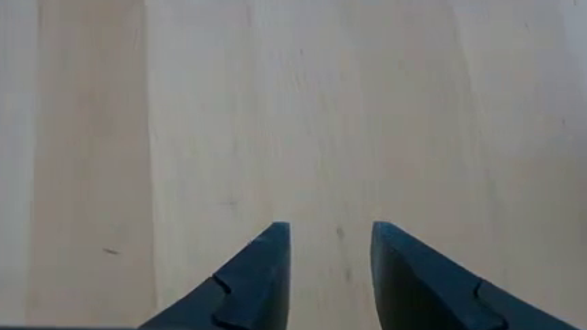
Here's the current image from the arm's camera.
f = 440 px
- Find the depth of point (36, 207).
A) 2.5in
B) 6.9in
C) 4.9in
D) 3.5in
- B)
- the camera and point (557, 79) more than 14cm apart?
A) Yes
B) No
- A)
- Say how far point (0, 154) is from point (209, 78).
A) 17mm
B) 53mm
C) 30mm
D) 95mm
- D)
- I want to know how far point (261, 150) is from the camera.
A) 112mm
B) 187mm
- B)
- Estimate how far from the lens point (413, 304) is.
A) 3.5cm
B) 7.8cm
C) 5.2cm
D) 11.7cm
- B)
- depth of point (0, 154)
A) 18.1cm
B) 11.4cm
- A)
